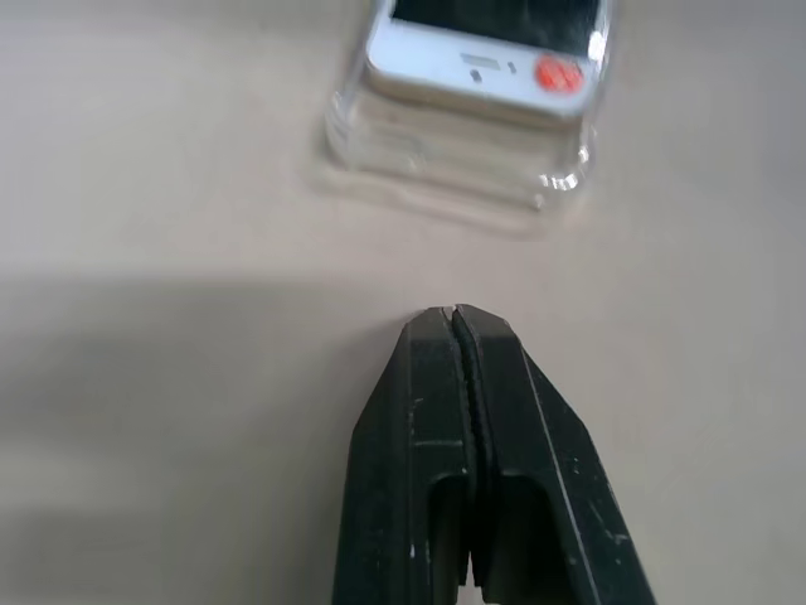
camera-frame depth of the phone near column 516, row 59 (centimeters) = 11.4
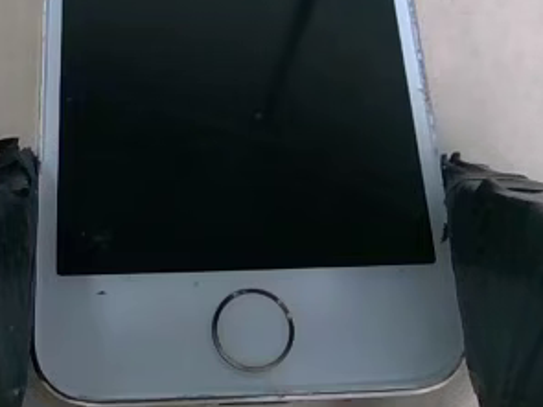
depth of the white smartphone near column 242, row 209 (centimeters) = 9.7
